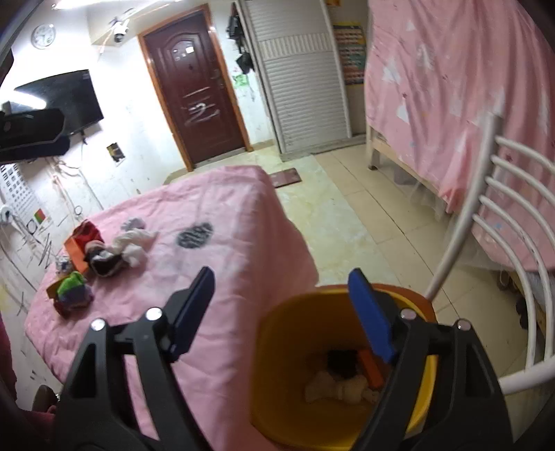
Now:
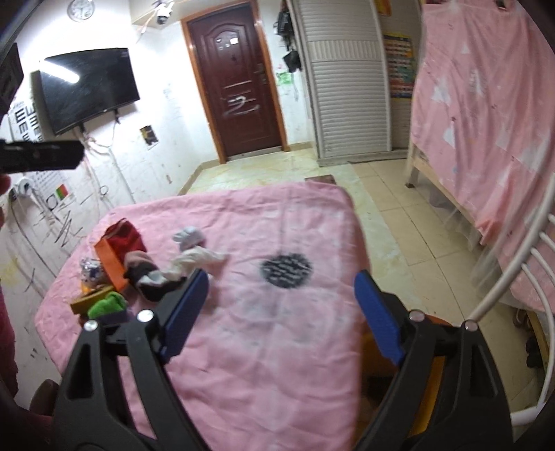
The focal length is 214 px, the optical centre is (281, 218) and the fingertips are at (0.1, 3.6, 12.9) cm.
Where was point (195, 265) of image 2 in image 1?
[131, 241]
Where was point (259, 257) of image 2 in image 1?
[178, 230]
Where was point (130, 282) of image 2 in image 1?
[88, 265]
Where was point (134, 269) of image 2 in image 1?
[91, 253]
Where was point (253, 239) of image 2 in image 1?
[177, 217]
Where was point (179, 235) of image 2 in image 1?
[124, 224]
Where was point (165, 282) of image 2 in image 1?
[110, 257]
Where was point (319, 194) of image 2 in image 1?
[233, 174]
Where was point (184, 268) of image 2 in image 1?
[122, 243]
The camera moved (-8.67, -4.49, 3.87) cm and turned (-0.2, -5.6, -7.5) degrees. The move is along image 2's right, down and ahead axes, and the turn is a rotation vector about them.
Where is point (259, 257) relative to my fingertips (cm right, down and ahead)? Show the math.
In image 1: (178, 230)
Lens distortion: too large to triangulate
Depth by eye: about 23.4 cm
Right of the camera = (x - centre x) * depth / focal length = (259 - 281) * 23.4 / 214 = -2.4 cm
Down from the camera = (y - centre y) * depth / focal length = (257 - 218) * 23.4 / 214 = 4.3 cm
Offset = (right, down, depth) - fingertips = (-2.4, 4.3, 23.4) - (0.1, 3.6, 12.9) = (-2.5, 0.7, 10.5) cm
Would closing now pinch that exact spot? no
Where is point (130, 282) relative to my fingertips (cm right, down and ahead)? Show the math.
In image 1: (88, 265)
Lens distortion: too large to triangulate
Depth by eye: about 20.4 cm
Right of the camera: about -18.4 cm
Down from the camera: about 7.8 cm
Offset = (right, down, depth) - fingertips = (-18.4, 7.8, 20.4) - (0.1, 3.6, 12.9) = (-18.5, 4.2, 7.5) cm
Would closing now pinch that exact spot? no
